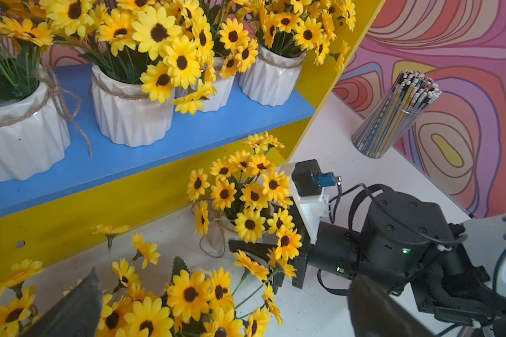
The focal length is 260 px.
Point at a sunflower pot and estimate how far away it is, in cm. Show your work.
Position in the image: (134, 120)
Edges: (93, 98), (166, 130)
Size in the image = sqrt((166 - 93)^2 + (130 - 98)^2) = 80 px
Actual size ≈ 8.5 cm
Depth = focal length * actual size / size in the image = 260 * 8.5 / 80 = 27.6 cm
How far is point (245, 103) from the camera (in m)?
0.408
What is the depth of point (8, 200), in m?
0.233
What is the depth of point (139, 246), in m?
0.257
